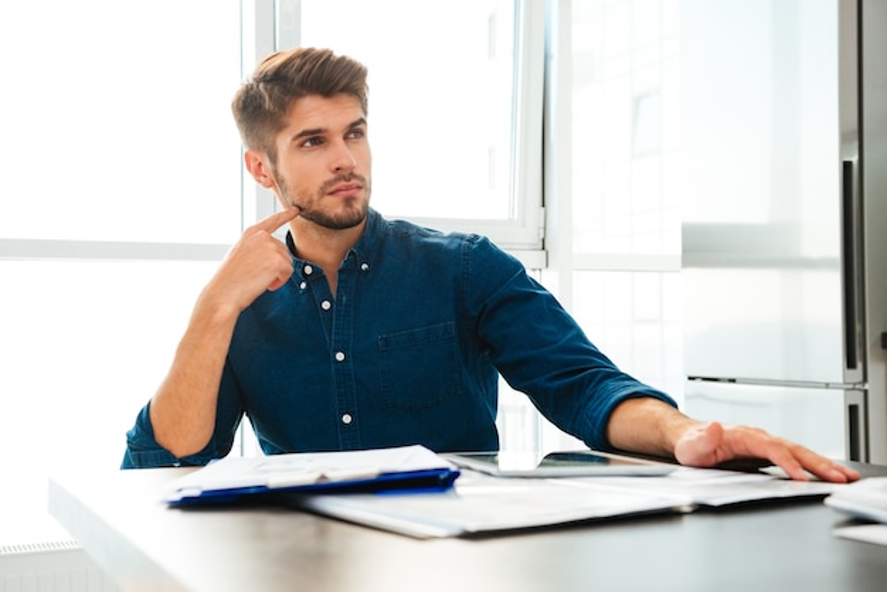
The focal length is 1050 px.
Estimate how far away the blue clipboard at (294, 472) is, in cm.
87.6
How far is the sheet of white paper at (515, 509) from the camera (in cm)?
77.7
